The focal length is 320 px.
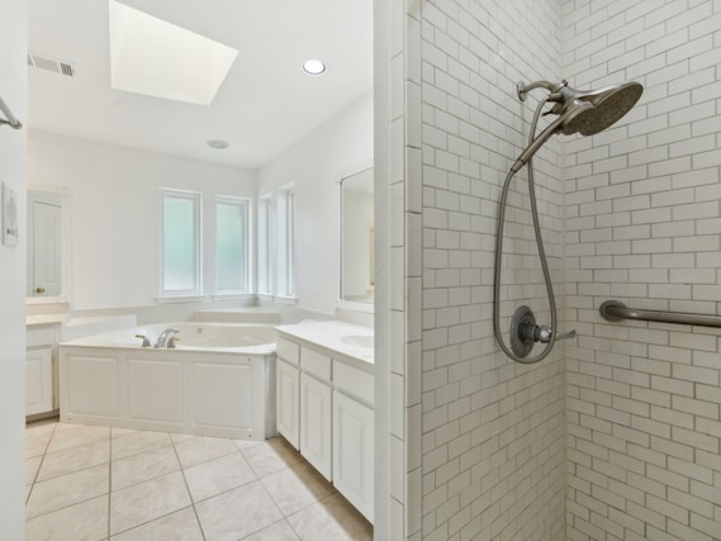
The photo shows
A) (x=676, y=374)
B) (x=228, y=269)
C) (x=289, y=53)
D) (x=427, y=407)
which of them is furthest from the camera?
(x=228, y=269)

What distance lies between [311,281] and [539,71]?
7.78ft

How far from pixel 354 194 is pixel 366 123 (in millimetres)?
543

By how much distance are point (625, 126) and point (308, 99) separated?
210 cm

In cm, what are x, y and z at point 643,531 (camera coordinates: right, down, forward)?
(104, 97, 125)

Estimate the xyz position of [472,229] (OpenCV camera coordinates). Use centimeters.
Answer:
(33, -12, 99)

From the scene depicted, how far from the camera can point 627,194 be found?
129 centimetres

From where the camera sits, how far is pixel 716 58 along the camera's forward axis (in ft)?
3.66

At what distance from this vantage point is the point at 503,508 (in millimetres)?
1101

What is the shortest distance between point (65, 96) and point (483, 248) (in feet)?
11.0

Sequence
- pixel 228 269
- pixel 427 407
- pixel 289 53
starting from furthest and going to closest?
pixel 228 269, pixel 289 53, pixel 427 407

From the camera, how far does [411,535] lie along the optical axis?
819mm

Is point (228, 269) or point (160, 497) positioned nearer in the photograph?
point (160, 497)

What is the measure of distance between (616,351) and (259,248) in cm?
386

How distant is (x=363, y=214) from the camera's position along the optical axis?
8.45ft

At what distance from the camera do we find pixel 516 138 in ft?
3.78

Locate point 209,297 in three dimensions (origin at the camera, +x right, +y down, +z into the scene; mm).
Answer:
(-1918, 337, 3975)

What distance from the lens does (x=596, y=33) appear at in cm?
138

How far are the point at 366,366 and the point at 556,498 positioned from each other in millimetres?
934

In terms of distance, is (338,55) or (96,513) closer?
(96,513)

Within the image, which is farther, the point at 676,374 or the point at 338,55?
the point at 338,55

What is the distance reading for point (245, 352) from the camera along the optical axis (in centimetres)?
238

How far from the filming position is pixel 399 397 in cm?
82
